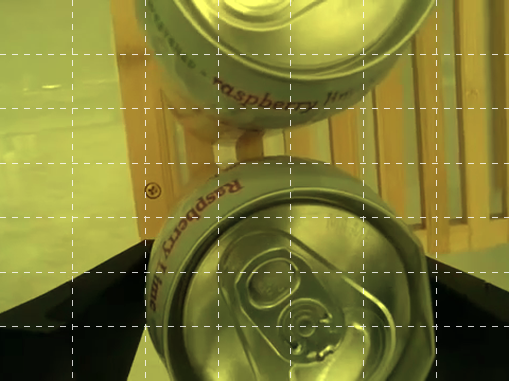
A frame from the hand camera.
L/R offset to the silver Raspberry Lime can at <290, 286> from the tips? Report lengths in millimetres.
right by 2 mm
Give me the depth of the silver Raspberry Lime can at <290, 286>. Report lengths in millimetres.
69 mm
